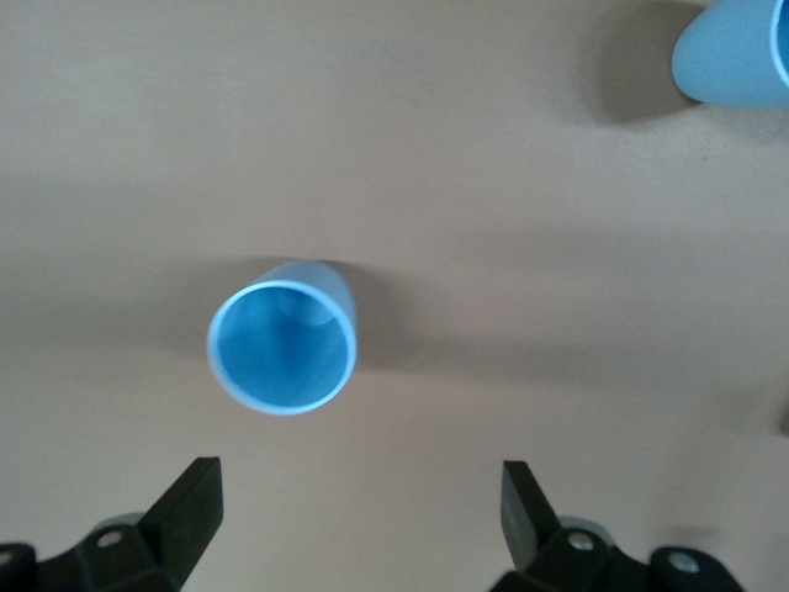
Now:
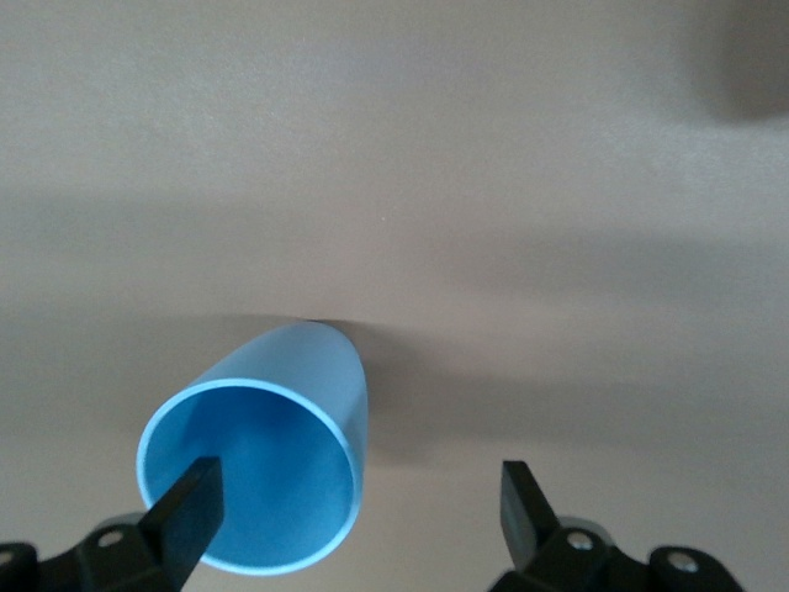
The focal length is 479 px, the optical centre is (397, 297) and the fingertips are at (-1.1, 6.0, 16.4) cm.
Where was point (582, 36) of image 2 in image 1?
[505, 59]
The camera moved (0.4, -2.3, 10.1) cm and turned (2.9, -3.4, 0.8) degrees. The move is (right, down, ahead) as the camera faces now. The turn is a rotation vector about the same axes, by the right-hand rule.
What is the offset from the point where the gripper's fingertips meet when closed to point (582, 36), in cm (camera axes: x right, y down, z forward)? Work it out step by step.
Match in image 1: (505, 59)
Lens distortion: small
Corrected for the turn = (505, 59) rotated by (-2.9, 3.4, -0.8) degrees = (529, 84)
Disparity in x = 529 - 582 = -53 px
Pixels from centre = 529 - 397 = 132 px
Depth = (focal length · move right - pixels from centre · move ahead) / disparity = (479 · 0.4 - 132 · 10.1) / (-53) = (191.6 - 1333.2) / (-53) = -1141.6 / (-53) = 21.5 cm
Right of the camera ≈ 8.4 cm
Down from the camera ≈ -11.9 cm
Offset = (right, down, depth) - fingertips = (8.4, -11.9, 21.5) - (-1.1, 6.0, 16.4) = (9.5, -17.9, 5.1) cm
If I closed now, would that point be between the fingertips? no
